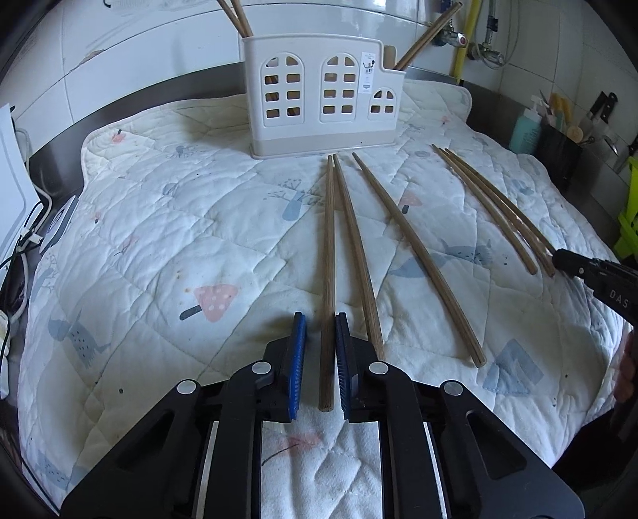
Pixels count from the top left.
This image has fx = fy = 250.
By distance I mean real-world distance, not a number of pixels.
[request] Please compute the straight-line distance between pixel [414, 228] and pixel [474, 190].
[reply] 0.122 m
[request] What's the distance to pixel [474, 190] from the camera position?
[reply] 0.230 m
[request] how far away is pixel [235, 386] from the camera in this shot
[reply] 0.064 m
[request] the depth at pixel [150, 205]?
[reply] 0.202 m
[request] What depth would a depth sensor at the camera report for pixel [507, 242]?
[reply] 0.177 m
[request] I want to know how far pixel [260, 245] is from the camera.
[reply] 0.166 m
